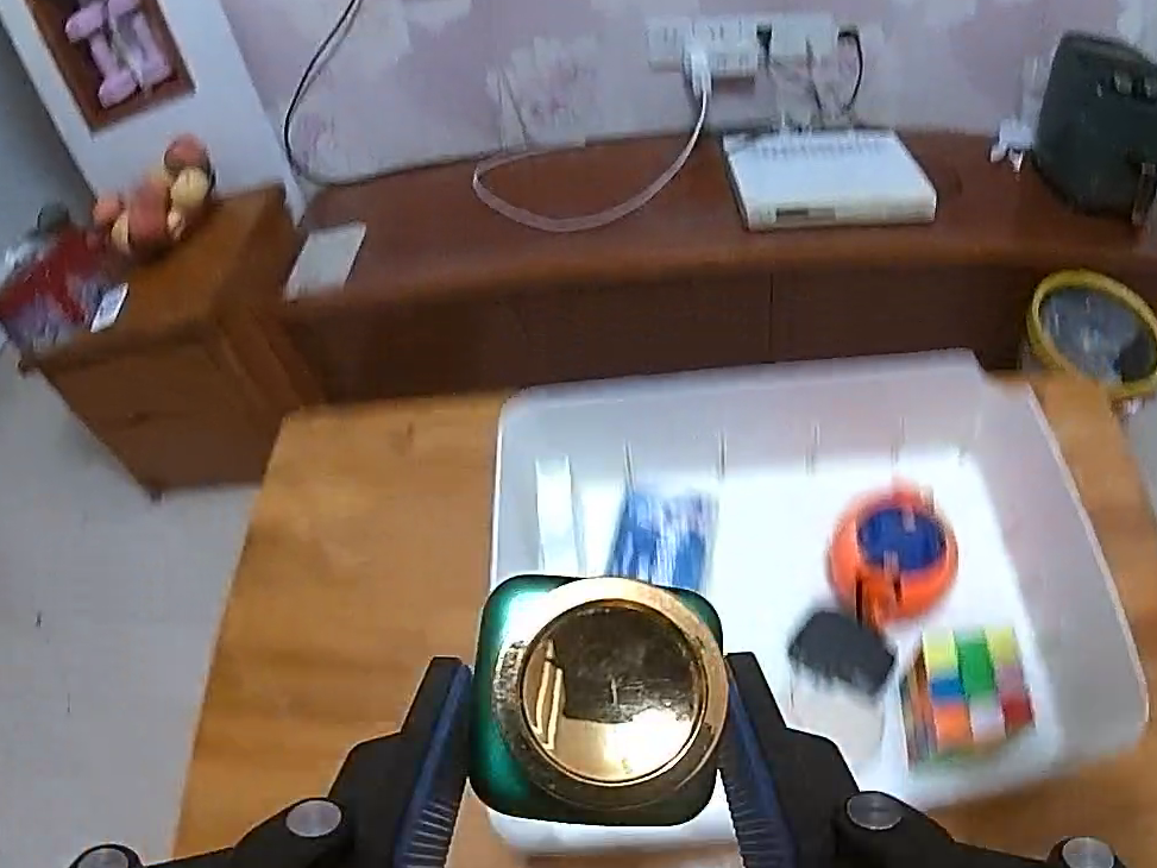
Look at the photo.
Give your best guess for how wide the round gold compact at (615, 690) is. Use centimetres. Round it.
Roughly 3cm
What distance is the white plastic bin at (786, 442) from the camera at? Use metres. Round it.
Roughly 0.44m
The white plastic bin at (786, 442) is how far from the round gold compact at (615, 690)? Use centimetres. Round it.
Roughly 37cm
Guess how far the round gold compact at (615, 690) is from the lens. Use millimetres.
Roughly 92mm
